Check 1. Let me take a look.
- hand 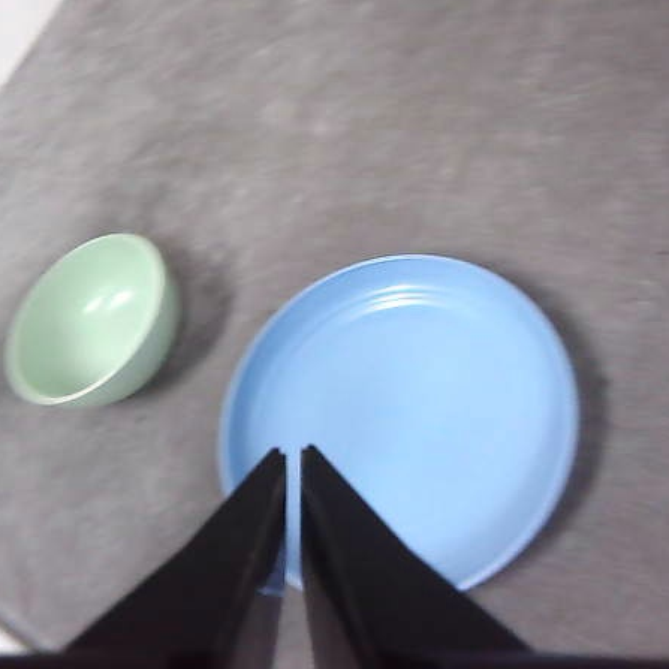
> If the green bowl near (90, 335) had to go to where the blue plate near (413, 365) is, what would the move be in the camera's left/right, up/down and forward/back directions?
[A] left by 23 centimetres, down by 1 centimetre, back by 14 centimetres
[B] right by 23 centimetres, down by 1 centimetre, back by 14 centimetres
B
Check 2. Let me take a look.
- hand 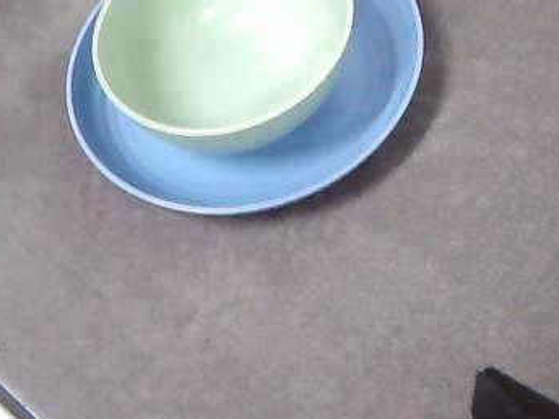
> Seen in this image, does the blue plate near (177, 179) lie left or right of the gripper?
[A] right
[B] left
B
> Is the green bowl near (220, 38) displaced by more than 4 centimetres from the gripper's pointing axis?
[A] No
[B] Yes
A
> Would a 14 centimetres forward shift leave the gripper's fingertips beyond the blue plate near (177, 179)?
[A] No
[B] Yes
A
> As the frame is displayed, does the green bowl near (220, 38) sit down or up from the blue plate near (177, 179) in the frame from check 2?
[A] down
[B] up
B
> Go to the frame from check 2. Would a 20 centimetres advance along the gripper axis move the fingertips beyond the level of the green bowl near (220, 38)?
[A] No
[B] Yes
A
